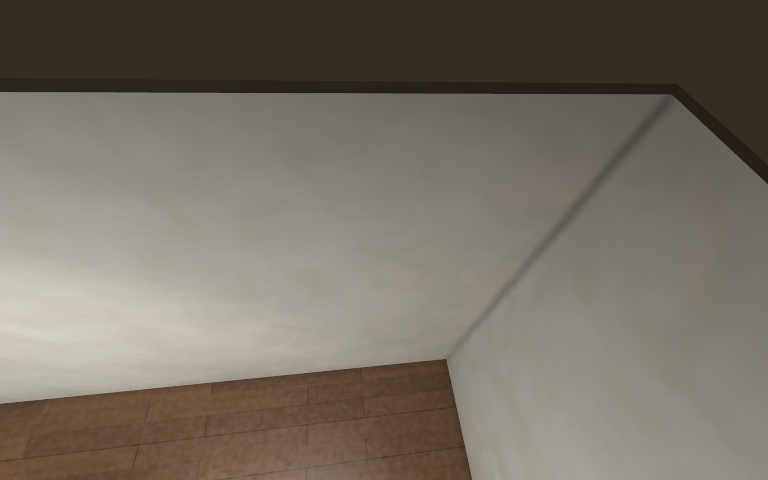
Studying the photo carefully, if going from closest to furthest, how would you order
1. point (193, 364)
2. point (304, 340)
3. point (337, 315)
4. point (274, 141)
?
point (274, 141) < point (337, 315) < point (304, 340) < point (193, 364)

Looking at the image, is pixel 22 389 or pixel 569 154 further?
pixel 22 389

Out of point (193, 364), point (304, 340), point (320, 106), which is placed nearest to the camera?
point (320, 106)

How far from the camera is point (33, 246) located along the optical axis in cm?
102.5

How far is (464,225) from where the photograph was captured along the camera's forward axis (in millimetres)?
1200

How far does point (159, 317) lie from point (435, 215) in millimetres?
1391

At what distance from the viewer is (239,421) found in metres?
2.49

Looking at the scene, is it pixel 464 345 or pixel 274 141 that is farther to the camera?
pixel 464 345

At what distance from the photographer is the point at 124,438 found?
7.800ft

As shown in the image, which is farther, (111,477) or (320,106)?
(111,477)

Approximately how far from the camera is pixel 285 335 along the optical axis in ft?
6.35

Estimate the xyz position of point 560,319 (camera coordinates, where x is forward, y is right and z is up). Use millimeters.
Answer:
(1301, 708, -319)

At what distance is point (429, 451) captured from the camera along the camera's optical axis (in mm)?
2468

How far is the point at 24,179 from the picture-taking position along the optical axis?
814 millimetres

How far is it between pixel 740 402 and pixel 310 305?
147.0cm

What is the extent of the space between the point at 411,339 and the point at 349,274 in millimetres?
1091

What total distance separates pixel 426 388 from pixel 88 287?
7.712 ft

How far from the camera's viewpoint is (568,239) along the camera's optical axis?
4.038ft

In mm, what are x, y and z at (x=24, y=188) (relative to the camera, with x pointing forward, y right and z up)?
(837, -928, 133)

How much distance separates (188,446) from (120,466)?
44.0cm

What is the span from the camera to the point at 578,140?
36.11 inches

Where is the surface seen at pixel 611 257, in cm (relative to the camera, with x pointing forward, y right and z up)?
(103.7, 72.7, -5.6)

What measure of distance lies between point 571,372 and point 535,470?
649 mm
